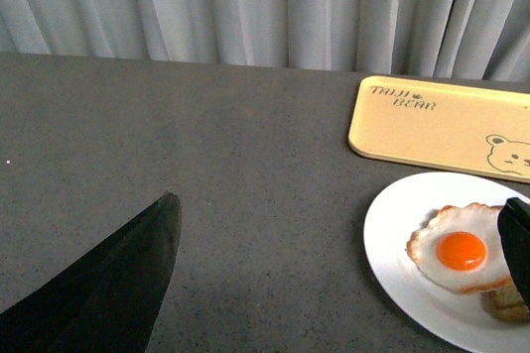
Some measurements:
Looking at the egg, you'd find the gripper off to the left in this shot.
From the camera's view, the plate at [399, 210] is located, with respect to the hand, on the right.
